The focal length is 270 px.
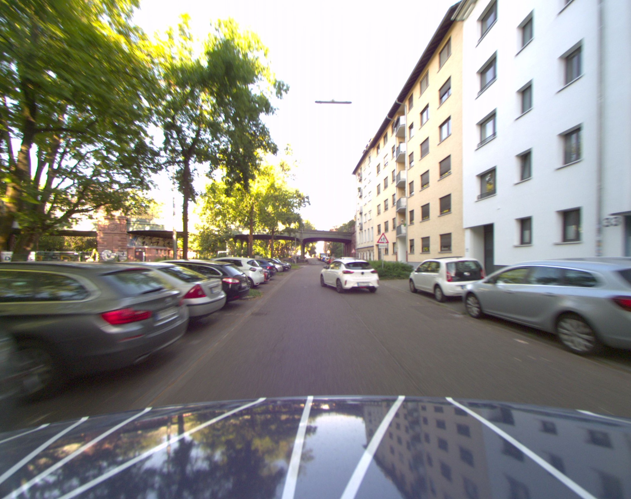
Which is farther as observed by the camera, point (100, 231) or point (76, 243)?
point (76, 243)

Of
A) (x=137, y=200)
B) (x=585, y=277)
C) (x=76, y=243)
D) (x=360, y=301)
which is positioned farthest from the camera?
(x=76, y=243)

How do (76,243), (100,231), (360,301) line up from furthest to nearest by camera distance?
1. (76,243)
2. (100,231)
3. (360,301)

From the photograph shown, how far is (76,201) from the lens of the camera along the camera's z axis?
51.7 ft

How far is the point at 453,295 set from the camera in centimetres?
875

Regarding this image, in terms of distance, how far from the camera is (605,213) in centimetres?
904

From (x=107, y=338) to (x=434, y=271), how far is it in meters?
9.63

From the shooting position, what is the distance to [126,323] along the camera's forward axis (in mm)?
3046

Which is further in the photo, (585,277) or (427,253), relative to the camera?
(427,253)

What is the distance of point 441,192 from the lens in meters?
20.2

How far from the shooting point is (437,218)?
20746mm

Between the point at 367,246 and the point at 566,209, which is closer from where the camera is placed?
the point at 566,209

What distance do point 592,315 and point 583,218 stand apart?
8.13m

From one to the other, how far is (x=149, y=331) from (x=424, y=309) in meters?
7.78

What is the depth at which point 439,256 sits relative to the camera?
20.4 metres

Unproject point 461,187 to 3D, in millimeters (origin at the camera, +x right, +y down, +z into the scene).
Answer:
(9386, -3948, 17756)

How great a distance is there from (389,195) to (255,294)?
84.2ft

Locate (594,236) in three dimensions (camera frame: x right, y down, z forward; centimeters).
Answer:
(949, -41, 937)

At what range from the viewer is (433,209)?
21.5 m

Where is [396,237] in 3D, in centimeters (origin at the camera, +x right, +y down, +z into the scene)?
(885, -123, 2974)

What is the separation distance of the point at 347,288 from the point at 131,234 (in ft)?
114

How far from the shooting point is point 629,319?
3704mm

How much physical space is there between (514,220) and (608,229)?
13.5 ft
